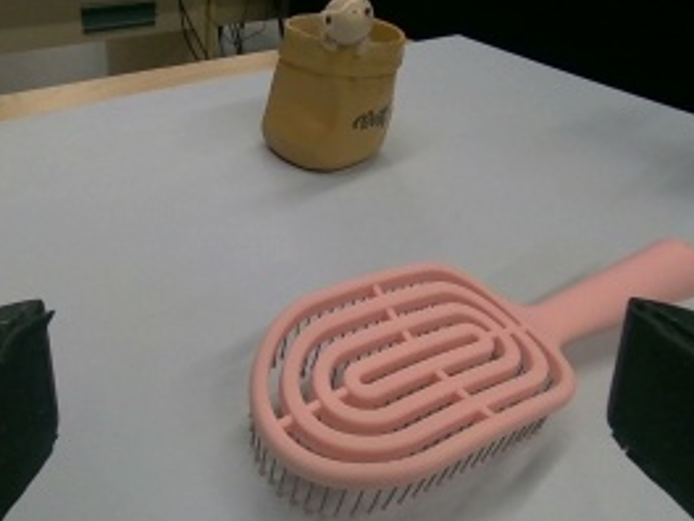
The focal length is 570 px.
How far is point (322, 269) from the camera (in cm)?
27.9
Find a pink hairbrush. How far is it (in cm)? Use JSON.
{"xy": [411, 372], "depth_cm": 18.6}
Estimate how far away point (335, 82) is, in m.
0.326
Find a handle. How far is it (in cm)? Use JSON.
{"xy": [658, 274], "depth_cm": 24.6}
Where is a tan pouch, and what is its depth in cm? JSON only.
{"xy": [327, 114], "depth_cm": 33.5}
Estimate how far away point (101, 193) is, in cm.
31.6
